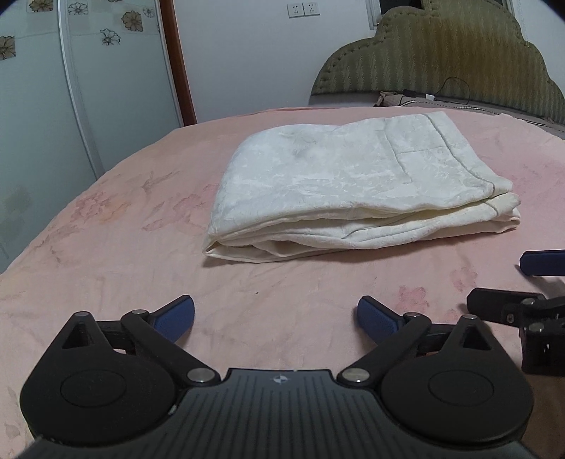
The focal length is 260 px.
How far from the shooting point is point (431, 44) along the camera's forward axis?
1017mm

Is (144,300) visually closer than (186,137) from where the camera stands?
Yes

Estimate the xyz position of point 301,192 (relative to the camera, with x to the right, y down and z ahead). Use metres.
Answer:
(0.014, -0.034, 0.196)

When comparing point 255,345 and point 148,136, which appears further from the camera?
point 148,136

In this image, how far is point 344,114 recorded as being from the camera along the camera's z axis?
0.592m

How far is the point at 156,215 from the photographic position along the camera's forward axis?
28.3cm

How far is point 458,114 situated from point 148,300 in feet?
2.749

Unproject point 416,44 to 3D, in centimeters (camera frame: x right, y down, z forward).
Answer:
(75.7, -109.1, 104.2)

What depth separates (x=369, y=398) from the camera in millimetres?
52

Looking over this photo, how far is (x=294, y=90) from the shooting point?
4.485ft

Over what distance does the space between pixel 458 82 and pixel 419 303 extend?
167.7cm

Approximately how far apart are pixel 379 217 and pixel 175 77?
5.506 feet

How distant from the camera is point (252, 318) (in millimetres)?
158

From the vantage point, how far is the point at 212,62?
130.3 centimetres

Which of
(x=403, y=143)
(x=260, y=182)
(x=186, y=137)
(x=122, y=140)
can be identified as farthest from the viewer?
(x=122, y=140)

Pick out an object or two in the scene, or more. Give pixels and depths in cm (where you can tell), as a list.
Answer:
- cream white pants (353, 187)
- pink bed cover (106, 230): 26.5 cm
- padded olive headboard (441, 53): 103.2 cm

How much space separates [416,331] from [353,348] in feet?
0.192

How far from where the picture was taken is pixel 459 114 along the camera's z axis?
0.582m
